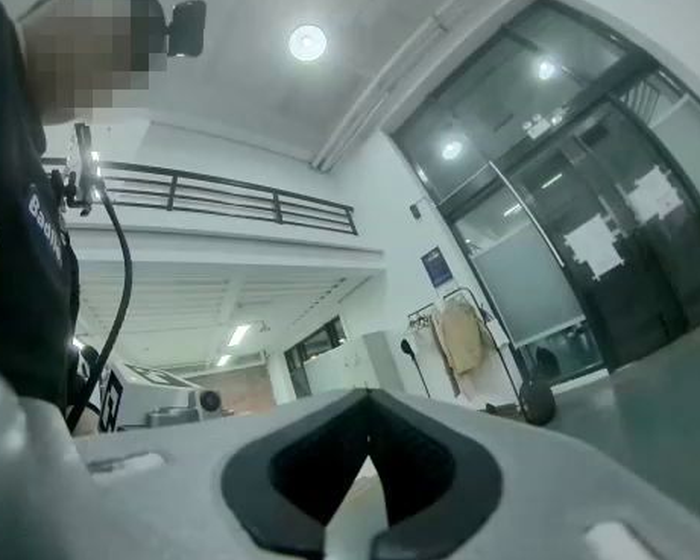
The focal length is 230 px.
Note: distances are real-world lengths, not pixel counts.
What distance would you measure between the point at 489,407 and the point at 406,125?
4.47m

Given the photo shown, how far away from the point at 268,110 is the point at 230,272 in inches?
117.69

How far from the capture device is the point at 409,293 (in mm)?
3122

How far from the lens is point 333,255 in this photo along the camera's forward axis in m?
2.89

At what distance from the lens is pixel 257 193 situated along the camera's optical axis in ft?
10.00

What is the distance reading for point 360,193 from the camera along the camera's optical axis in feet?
12.88

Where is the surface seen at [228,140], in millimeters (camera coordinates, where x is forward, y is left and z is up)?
(3361, 2131, 2373)

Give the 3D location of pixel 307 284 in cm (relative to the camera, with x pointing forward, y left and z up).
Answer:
(378.3, 70.6, -7.7)

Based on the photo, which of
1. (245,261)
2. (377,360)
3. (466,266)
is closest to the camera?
(245,261)

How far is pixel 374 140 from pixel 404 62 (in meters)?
1.40

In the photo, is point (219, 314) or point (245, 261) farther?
point (219, 314)

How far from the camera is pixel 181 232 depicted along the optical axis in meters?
1.87

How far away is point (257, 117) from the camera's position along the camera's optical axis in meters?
3.29

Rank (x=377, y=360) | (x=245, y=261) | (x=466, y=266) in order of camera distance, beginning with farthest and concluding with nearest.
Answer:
(x=377, y=360)
(x=466, y=266)
(x=245, y=261)

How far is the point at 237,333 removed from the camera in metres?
3.71

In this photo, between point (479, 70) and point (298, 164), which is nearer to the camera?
point (479, 70)

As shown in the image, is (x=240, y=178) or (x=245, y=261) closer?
(x=245, y=261)

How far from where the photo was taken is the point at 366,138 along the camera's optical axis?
3828 millimetres

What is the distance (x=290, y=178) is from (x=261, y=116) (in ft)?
3.97

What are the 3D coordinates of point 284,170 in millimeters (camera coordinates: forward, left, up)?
(3744, 1170, 1909)

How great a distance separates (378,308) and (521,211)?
8.000ft

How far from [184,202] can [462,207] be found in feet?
11.26

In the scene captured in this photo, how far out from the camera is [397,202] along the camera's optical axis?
3.30 m
